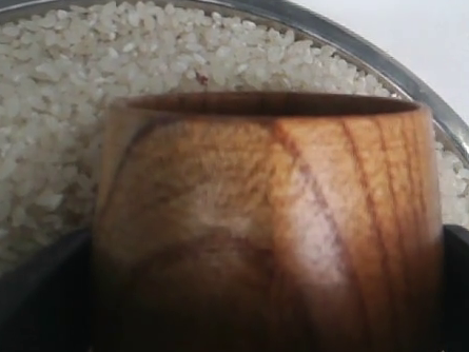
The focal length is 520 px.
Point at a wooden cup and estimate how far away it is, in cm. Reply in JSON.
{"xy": [271, 257], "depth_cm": 7.7}
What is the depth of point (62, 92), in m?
0.139
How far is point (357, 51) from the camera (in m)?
0.160
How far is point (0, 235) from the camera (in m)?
0.120
